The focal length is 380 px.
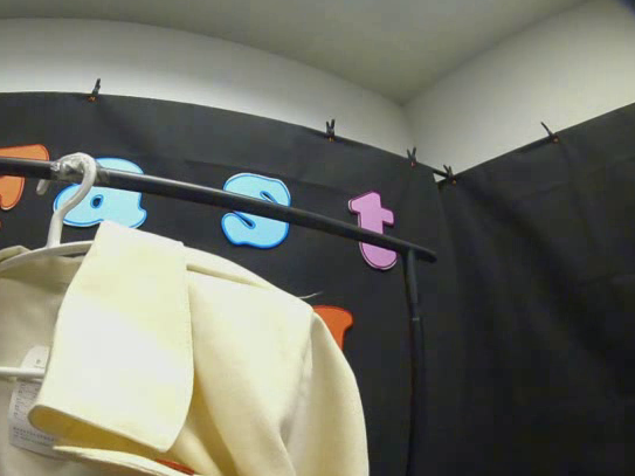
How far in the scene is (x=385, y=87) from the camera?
2676mm

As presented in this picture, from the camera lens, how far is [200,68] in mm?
2010

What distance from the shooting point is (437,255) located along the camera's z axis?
4.849ft

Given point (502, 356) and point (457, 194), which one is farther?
point (457, 194)

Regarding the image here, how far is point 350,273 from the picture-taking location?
1.141m

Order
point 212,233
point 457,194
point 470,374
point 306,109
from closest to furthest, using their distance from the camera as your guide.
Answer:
point 212,233 → point 470,374 → point 457,194 → point 306,109

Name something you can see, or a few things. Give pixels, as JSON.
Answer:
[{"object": "shirt", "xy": [119, 397]}]

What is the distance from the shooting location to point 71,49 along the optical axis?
1.524 metres

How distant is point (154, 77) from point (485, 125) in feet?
6.382

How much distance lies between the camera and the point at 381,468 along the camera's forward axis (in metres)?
0.839

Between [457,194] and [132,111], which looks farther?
[457,194]

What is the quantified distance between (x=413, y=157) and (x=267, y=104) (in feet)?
3.204

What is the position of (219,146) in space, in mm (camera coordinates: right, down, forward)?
(-299, -346, 1164)

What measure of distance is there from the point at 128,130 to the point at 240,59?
61.10 inches

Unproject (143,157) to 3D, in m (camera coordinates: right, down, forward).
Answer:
(-0.492, -0.293, 1.005)

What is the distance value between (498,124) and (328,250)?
165.7 centimetres

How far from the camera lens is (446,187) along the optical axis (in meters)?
1.738

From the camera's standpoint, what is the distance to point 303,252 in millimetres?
1088
